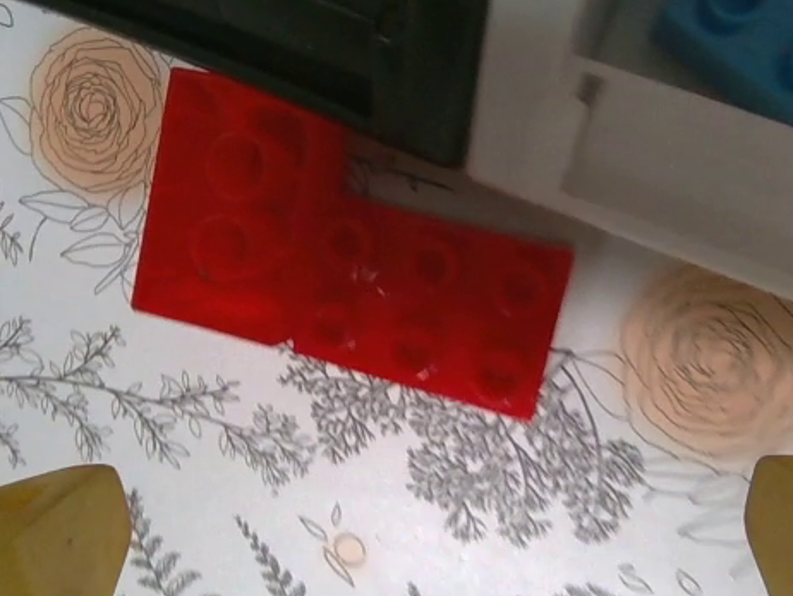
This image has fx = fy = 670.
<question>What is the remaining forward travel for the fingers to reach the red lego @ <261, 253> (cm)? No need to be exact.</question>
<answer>4 cm.</answer>
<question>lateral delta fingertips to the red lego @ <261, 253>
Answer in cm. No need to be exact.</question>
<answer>3 cm left.</answer>
